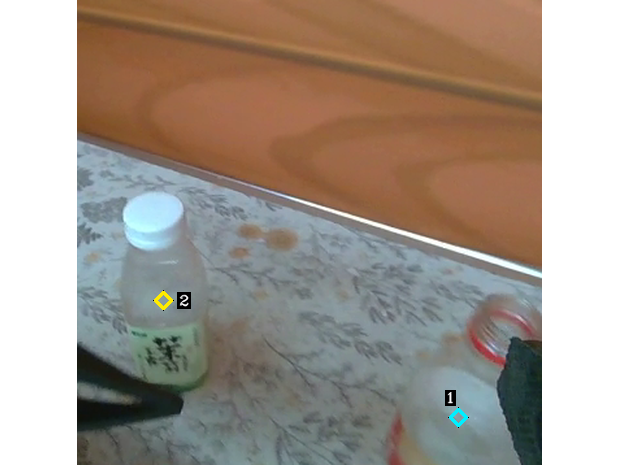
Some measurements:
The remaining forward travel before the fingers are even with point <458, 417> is 9 cm.
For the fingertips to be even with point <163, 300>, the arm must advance 21 cm.
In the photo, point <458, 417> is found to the right of the gripper.
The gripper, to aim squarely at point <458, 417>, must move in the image down.
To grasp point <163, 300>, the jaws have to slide left.
